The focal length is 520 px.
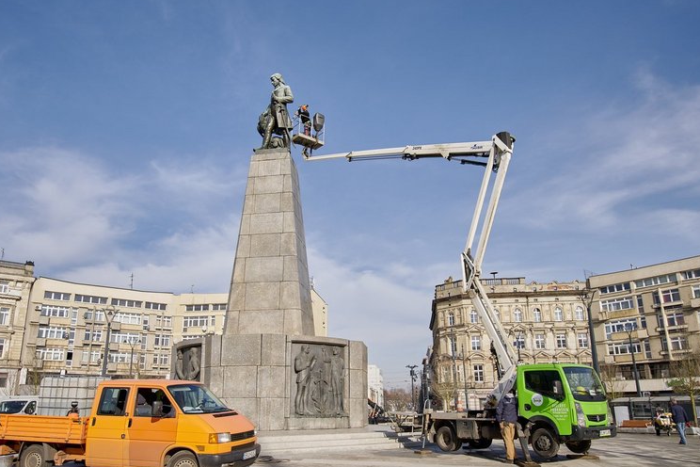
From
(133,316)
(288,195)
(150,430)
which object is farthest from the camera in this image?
(133,316)

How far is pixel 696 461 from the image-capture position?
1422 cm

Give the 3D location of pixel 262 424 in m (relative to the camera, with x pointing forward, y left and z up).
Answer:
(14.73, 2.56, -5.52)

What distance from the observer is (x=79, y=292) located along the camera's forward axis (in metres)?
61.8

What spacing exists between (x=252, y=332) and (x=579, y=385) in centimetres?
970

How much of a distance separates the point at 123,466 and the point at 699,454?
54.7 feet

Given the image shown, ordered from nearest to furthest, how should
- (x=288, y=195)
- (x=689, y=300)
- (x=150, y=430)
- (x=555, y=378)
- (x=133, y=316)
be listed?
(x=150, y=430), (x=555, y=378), (x=288, y=195), (x=689, y=300), (x=133, y=316)

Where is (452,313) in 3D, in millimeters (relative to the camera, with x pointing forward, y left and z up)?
(62596, -12103, -9535)

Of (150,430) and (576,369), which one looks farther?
(576,369)

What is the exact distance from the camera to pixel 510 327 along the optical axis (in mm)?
59298

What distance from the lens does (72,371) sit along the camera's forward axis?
57884 mm

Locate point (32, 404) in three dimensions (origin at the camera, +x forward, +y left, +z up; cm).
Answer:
(2106, 1355, -729)

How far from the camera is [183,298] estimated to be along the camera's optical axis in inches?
2753

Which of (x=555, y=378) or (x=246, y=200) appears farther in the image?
(x=246, y=200)

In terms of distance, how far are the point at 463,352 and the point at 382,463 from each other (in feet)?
161

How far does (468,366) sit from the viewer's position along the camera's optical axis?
58.7 meters

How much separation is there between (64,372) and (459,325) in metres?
45.4

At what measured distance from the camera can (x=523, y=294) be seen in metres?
60.3

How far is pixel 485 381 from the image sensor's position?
57.6 meters

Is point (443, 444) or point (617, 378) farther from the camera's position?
point (617, 378)

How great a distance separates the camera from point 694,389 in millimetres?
38554

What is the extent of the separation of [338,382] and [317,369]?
3.26 feet

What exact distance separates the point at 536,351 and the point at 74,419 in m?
56.2
